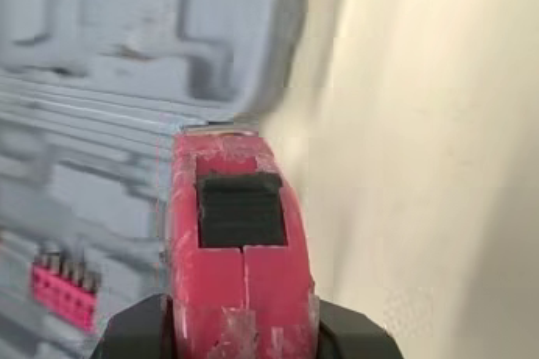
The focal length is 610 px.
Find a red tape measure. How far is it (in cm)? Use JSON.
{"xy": [240, 342], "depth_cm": 7.2}
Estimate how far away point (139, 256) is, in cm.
24.0
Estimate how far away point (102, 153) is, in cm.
23.8
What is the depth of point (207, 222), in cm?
7.7
